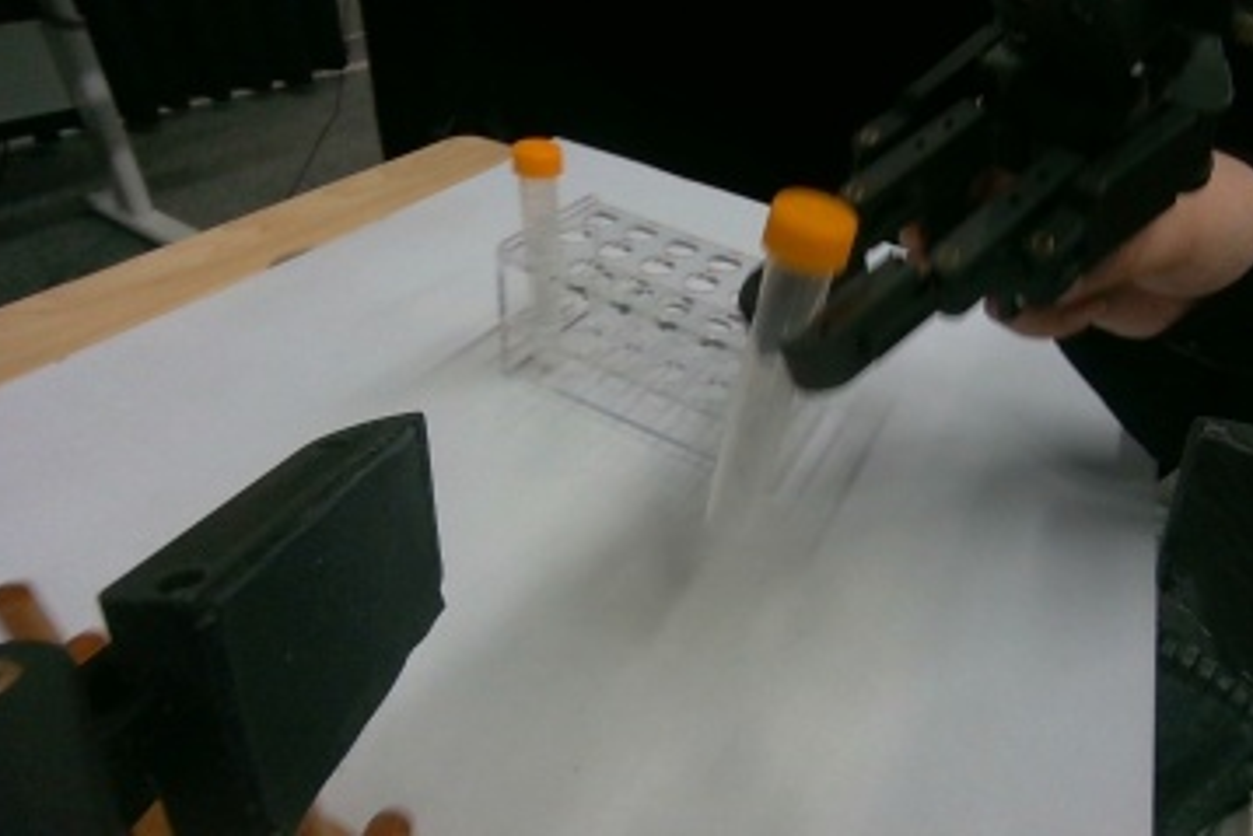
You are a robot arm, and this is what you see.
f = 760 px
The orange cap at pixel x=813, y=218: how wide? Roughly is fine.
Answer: My estimate is 2 cm.
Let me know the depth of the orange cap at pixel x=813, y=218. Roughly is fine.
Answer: The orange cap at pixel x=813, y=218 sits about 17 cm away.
